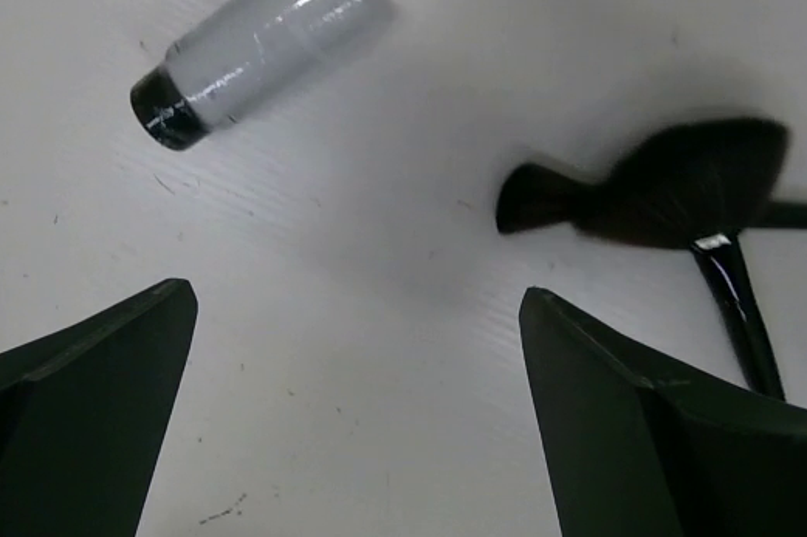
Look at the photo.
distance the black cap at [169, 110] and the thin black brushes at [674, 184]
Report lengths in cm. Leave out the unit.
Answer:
18
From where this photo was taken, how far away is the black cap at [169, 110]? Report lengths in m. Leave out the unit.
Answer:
0.21
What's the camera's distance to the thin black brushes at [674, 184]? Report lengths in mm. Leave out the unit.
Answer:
209
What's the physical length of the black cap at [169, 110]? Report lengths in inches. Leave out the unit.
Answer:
1
